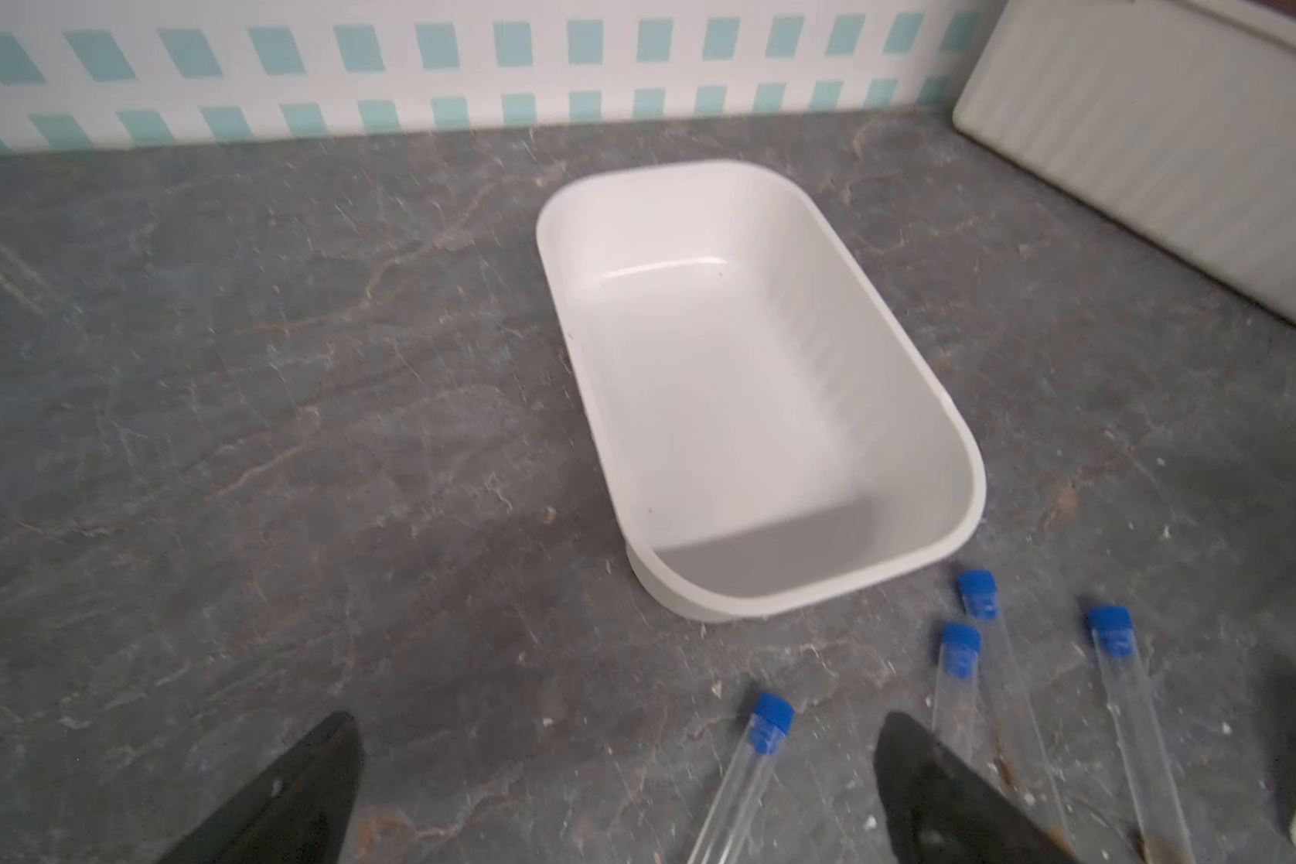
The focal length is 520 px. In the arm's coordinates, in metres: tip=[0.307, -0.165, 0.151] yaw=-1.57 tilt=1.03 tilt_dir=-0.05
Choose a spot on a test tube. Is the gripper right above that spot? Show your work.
Test tube: pixel (1164, 842)
Where the gripper would land: (584, 772)
Gap right in the image ≈ 0.241 m
Gap up in the image ≈ -0.023 m
Image right, in the arm's axes = (cos(yaw), sin(yaw)) = (cos(-1.57), sin(-1.57)) = (0.001, -1.000)
Image up, in the arm's axes = (-sin(yaw), cos(yaw)) = (1.000, 0.001)
Move = gap right × image right + gap up × image up = 0.241 × (0.001, -1.000) + (-0.023) × (1.000, 0.001) = (-0.023, -0.241) m
New position = tip + move = (0.307, -0.165) + (-0.023, -0.241) = (0.284, -0.406) m
Length of the move = √((-0.023)² + (-0.241)²) = 0.242 m
Lined up (within 0.02 m)? 0.242 ≥ 0.02, so no
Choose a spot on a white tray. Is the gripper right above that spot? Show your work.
White tray: pixel (788, 449)
Where the gripper would land: (584, 772)
Gap right in the image ≈ 0.110 m
Gap up in the image ≈ 0.148 m
Image right, in the arm's axes = (cos(yaw), sin(yaw)) = (cos(-1.57), sin(-1.57)) = (0.001, -1.000)
Image up, in the arm's axes = (-sin(yaw), cos(yaw)) = (1.000, 0.001)
Move = gap right × image right + gap up × image up = 0.110 × (0.001, -1.000) + 0.148 × (1.000, 0.001) = (0.148, -0.110) m
New position = tip + move = (0.307, -0.165) + (0.148, -0.110) = (0.455, -0.275) m
Length of the move = √(0.148² + (-0.110)²) = 0.184 m
Lined up (within 0.02 m)? 0.184 ≥ 0.02, so no
